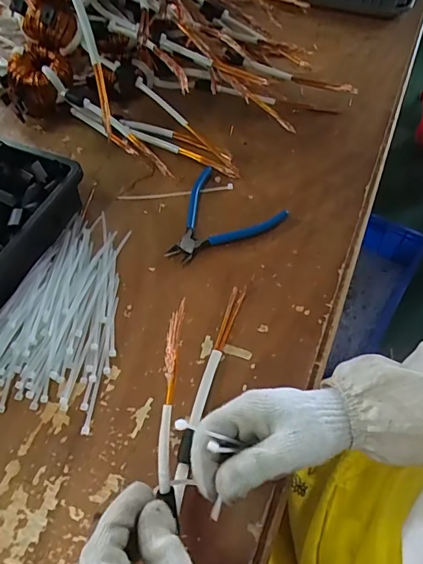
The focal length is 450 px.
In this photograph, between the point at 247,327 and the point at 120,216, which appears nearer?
the point at 247,327

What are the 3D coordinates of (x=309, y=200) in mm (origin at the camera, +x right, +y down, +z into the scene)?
(124, -103, 566)

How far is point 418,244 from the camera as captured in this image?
129.0 cm

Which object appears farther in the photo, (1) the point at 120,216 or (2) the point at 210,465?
(1) the point at 120,216

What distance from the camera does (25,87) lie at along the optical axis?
23.58 inches

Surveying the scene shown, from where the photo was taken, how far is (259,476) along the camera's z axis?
31.5 cm

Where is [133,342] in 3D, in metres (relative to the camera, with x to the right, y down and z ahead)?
(-0.082, 0.063, 0.474)

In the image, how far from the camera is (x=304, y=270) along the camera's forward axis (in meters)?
0.51

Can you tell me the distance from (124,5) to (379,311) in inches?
38.06

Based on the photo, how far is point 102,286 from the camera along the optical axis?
50.5cm

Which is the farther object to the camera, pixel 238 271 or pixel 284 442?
pixel 238 271

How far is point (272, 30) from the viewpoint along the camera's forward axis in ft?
2.32

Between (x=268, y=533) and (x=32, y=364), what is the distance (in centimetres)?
27.7

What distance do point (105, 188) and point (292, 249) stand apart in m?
0.26

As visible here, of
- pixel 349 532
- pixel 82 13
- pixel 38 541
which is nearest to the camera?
pixel 38 541

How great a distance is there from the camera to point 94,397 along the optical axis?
44.4 cm

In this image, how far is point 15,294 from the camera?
49.2cm

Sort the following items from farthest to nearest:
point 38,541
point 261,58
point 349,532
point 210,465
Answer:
point 261,58
point 349,532
point 38,541
point 210,465

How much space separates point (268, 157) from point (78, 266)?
0.29 m

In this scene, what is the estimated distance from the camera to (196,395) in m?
0.44

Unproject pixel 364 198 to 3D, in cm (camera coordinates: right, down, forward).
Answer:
(19.2, -10.5, 56.2)

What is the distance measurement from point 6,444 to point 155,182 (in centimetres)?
34.7

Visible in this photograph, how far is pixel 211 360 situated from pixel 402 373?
0.18 m
